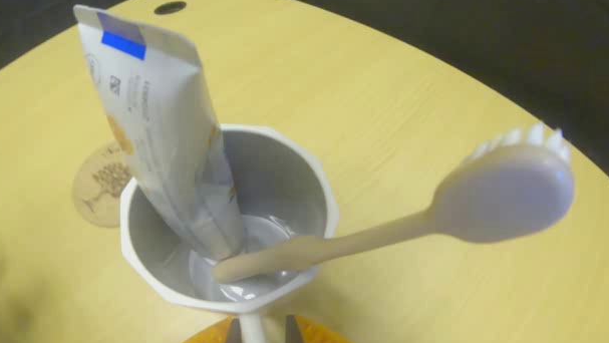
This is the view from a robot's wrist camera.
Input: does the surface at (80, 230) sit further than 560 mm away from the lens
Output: No
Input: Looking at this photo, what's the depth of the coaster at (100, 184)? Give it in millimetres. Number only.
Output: 266
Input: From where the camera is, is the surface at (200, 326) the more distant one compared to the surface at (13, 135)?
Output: No
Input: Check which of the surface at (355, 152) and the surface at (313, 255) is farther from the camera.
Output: surface at (355, 152)
